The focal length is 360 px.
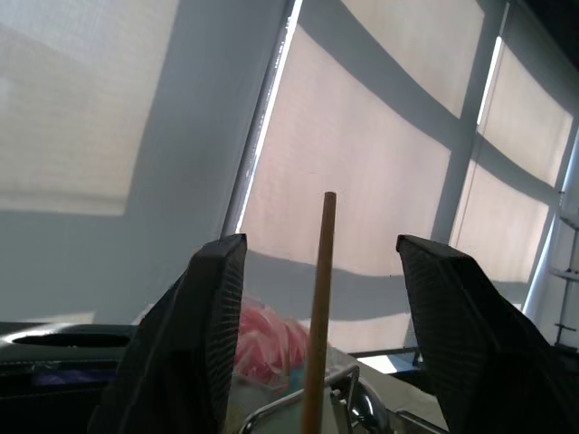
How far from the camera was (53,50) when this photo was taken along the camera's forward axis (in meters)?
0.702

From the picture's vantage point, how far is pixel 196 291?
0.068 metres

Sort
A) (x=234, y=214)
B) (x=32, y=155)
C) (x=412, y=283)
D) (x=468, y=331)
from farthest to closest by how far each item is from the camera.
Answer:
(x=234, y=214)
(x=32, y=155)
(x=412, y=283)
(x=468, y=331)

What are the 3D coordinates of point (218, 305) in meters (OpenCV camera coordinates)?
(-0.014, 0.017, 0.069)

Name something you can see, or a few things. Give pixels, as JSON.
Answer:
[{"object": "chopstick", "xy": [318, 308]}]

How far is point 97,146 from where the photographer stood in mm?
781

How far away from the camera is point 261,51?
3.099 ft

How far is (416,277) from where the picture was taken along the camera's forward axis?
0.299 ft

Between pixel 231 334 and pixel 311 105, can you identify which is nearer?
pixel 231 334

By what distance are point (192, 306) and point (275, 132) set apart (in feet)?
3.098

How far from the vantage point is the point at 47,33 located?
0.691 m

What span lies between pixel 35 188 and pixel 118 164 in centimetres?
16.9

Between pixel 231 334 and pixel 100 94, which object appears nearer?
pixel 231 334

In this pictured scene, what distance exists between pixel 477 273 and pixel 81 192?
865 mm

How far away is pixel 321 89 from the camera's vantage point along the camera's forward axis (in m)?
1.004

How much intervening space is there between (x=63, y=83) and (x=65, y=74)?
1.9 cm

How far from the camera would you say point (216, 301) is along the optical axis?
68 millimetres

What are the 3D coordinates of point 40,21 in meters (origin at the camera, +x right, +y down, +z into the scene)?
(-0.483, -0.383, 0.681)
